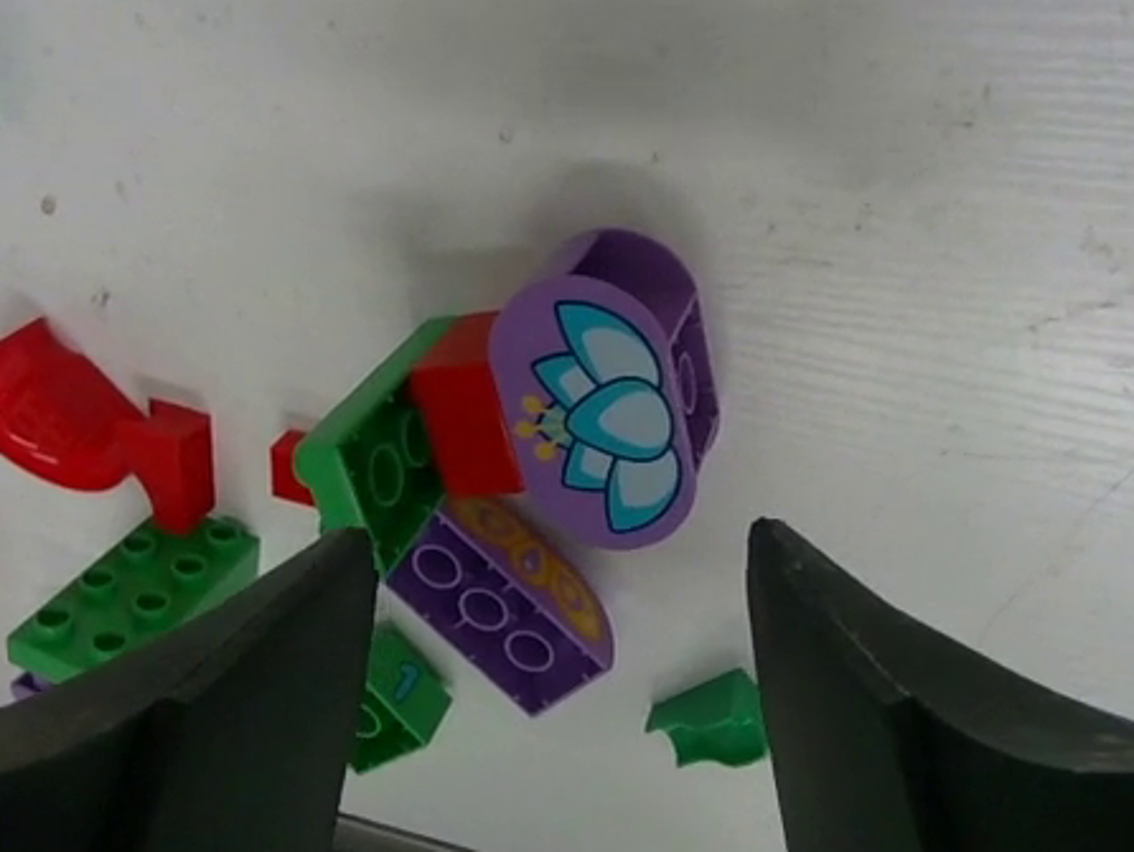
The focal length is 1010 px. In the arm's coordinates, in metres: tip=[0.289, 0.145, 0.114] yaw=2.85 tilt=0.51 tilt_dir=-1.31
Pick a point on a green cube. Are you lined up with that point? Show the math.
Green cube: pixel (158, 578)
Spot straight below the gripper: (652, 390)
Error right in the picture ~ -0.137 m
Error up in the picture ~ -0.072 m
Picture right, in the arm's axes = (cos(yaw), sin(yaw)) = (cos(2.85), sin(2.85)) = (-0.958, 0.287)
Picture up, in the arm's axes = (-sin(yaw), cos(yaw)) = (-0.287, -0.958)
Move = error right * picture right + error up * picture up = -0.137 * (-0.958, 0.287) + (-0.072) * (-0.287, -0.958) = (0.152, 0.030) m
Goal = tip + move = (0.289, 0.145) + (0.152, 0.030) = (0.441, 0.175) m
Length of the move = sqrt(0.152**2 + 0.030**2) = 0.155 m
Lined up (within 0.02 m)? 0.155 >= 0.02, so no
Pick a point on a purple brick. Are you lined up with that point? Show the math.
Purple brick: pixel (479, 573)
Spot straight below the gripper: (652, 390)
Error right in the picture ~ -0.047 m
Error up in the picture ~ -0.061 m
Picture right, in the arm's axes = (cos(yaw), sin(yaw)) = (cos(2.85), sin(2.85)) = (-0.958, 0.287)
Picture up, in the arm's axes = (-sin(yaw), cos(yaw)) = (-0.287, -0.958)
Move = error right * picture right + error up * picture up = -0.047 * (-0.958, 0.287) + (-0.061) * (-0.287, -0.958) = (0.063, 0.045) m
Goal = tip + move = (0.289, 0.145) + (0.063, 0.045) = (0.352, 0.190) m
Length of the move = sqrt(0.063**2 + 0.045**2) = 0.077 m
Lined up (within 0.02 m)? 0.077 >= 0.02, so no
